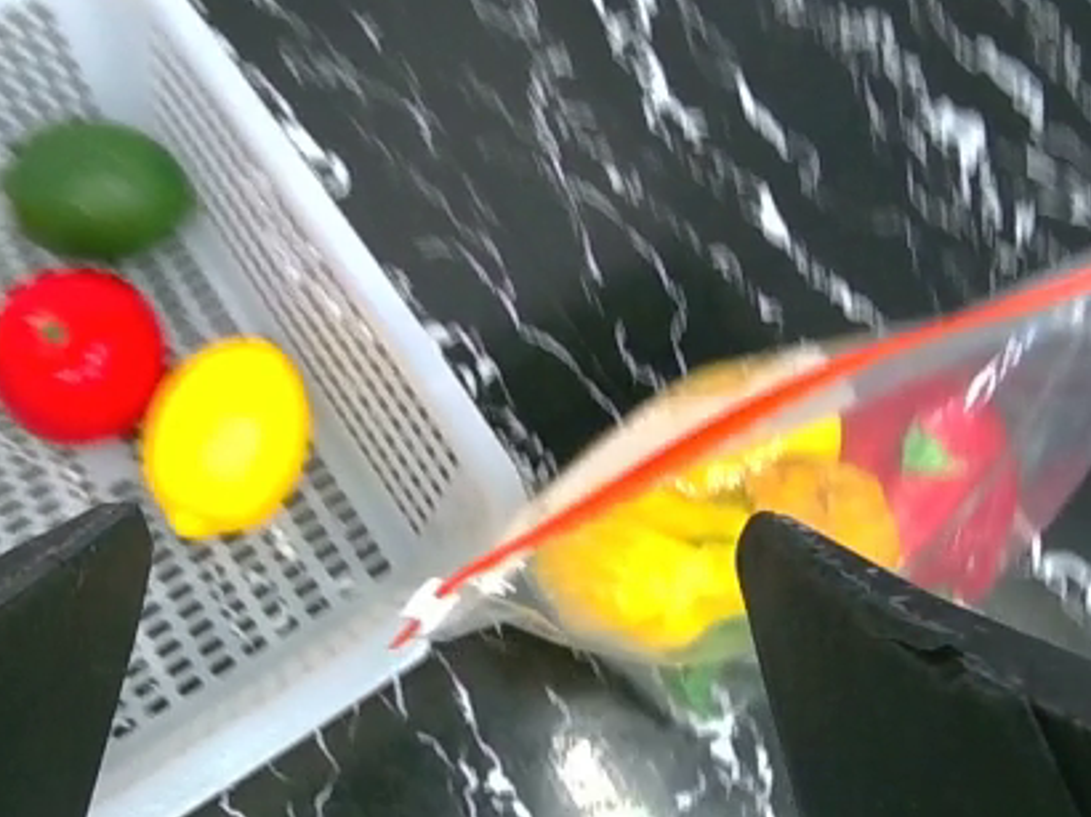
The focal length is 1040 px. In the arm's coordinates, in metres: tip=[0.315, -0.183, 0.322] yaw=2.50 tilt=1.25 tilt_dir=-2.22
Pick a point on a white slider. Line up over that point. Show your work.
White slider: at (416, 618)
Spot straight below the gripper: (422, 733)
Gap right in the picture ≈ -0.004 m
Gap up in the picture ≈ 0.015 m
Picture right, in the arm's axes = (cos(yaw), sin(yaw)) = (cos(2.50), sin(2.50)) = (-0.801, 0.598)
Picture up, in the arm's axes = (-sin(yaw), cos(yaw)) = (-0.598, -0.801)
Move = gap right × picture right + gap up × picture up = -0.004 × (-0.801, 0.598) + 0.015 × (-0.598, -0.801) = (-0.006, -0.014) m
Goal = tip + move = (0.315, -0.183) + (-0.006, -0.014) = (0.309, -0.197) m
Length of the move = √((-0.006)² + (-0.014)²) = 0.015 m
Already lined up (within 0.02 m)? 0.015 < 0.02, so yes
